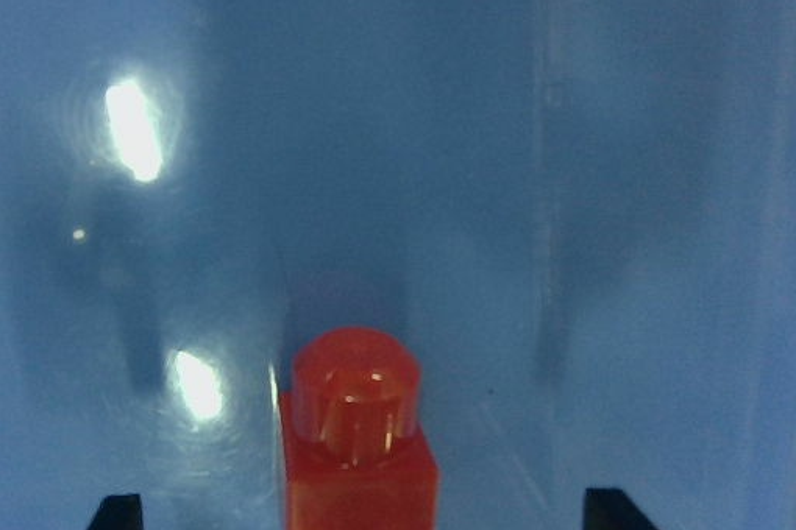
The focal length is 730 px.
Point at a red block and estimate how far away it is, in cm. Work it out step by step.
Location: (362, 473)
Opposite edges: (286, 473), (436, 465)
Size in the image = sqrt((436 - 286)**2 + (473 - 465)**2) = 150 px
Actual size ~ 3.1 cm
Depth = focal length * actual size / size in the image = 730 * 3.1 / 150 = 15.1 cm
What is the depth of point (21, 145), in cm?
14.4
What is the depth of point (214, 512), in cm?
19.5
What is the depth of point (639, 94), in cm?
15.4
